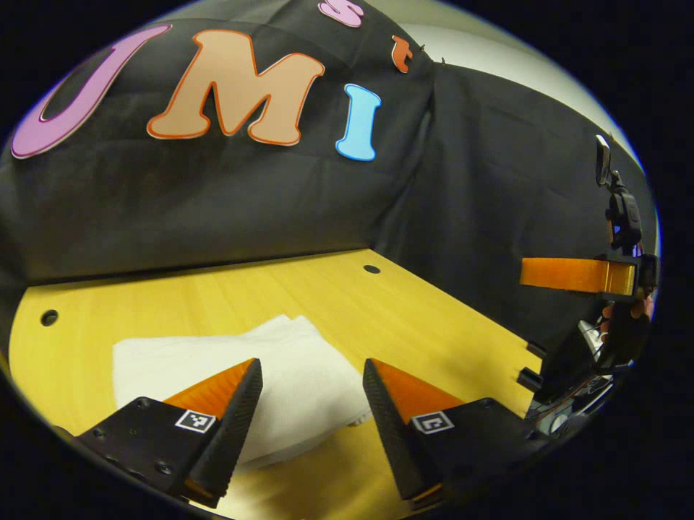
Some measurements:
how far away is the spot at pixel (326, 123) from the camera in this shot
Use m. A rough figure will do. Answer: 0.42 m
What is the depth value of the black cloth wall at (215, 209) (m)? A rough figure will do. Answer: 0.38 m
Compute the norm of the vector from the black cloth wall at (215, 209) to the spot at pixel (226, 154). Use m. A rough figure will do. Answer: 0.12 m
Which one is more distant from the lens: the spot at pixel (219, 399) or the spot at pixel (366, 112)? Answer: the spot at pixel (366, 112)
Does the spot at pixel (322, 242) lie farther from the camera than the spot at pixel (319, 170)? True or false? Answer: true
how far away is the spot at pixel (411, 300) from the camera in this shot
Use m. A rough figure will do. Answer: 0.53 m
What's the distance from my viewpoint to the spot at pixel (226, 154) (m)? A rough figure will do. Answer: 0.33 m
